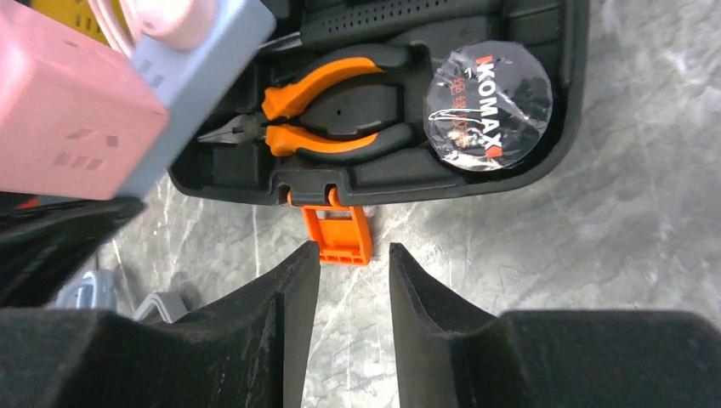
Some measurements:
Query: Pushing it away from the image centre, which direction does the pink block located at [83, 114] go: right or left?
Result: Left.
Query: With a left-right mirroring error, which side of the gripper would the power strip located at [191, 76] show up on in the camera image, left or right?
Result: Right.
